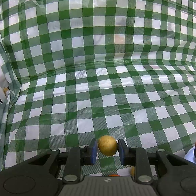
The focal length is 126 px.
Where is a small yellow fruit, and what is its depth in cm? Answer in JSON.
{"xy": [107, 148], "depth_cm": 13.2}
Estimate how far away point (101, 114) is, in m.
0.27
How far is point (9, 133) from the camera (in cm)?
22.7
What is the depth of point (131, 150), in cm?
10.4
